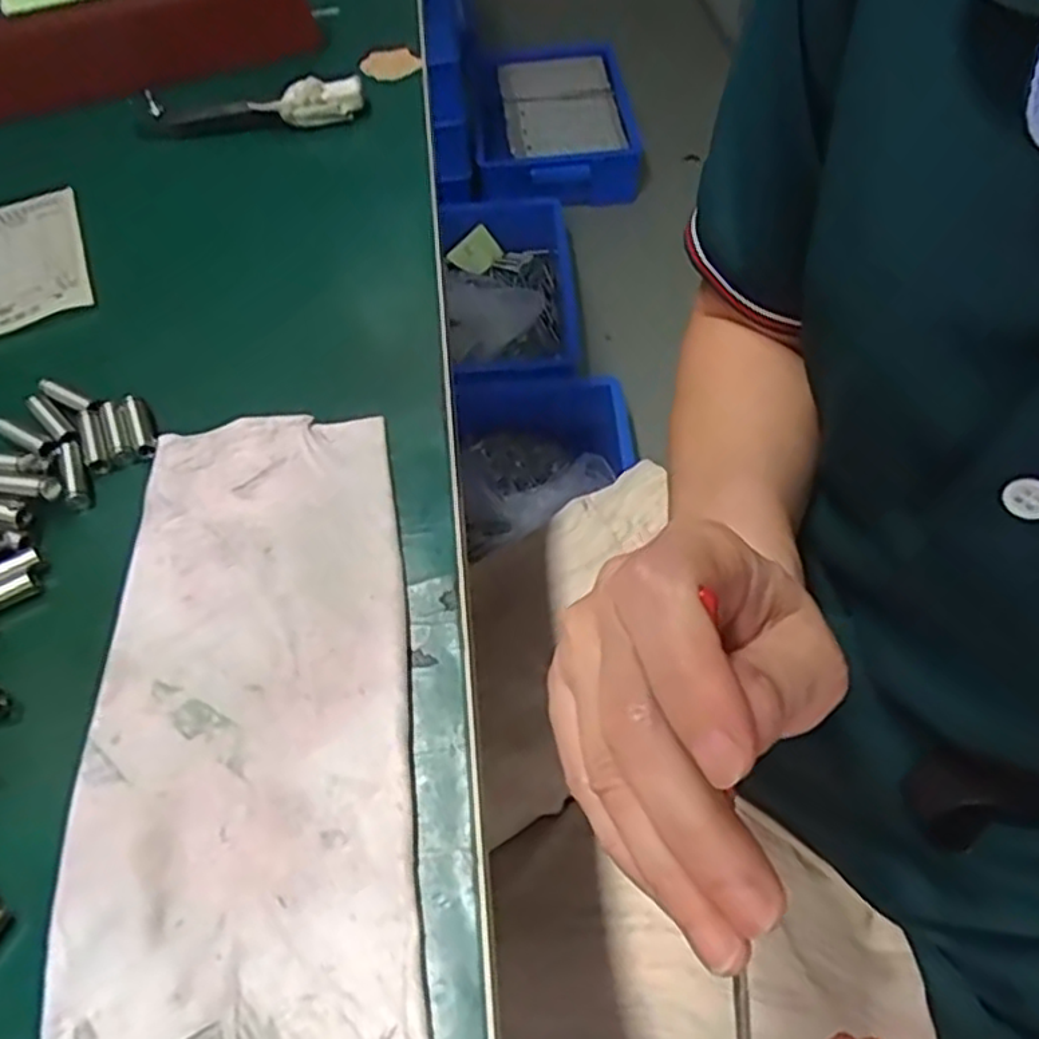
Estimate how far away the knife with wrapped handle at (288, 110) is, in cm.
39.8
